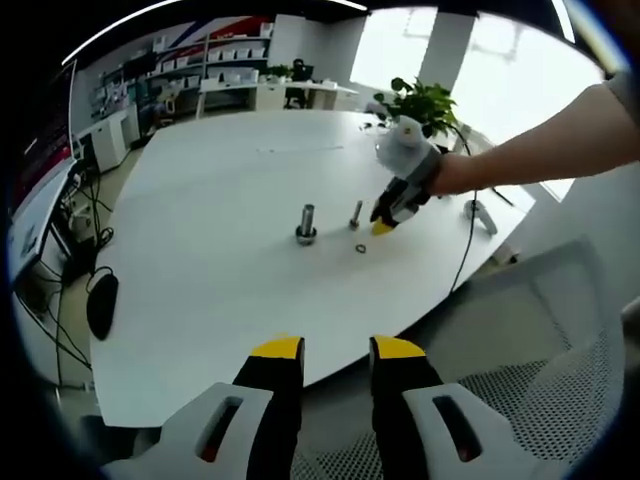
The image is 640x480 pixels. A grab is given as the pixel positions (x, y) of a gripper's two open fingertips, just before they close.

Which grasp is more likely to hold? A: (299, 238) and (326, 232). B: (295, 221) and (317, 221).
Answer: B

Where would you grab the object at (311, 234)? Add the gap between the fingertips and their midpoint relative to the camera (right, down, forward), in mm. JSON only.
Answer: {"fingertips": [[293, 225], [320, 220]], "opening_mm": 46, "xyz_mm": [-44, -35, 334]}

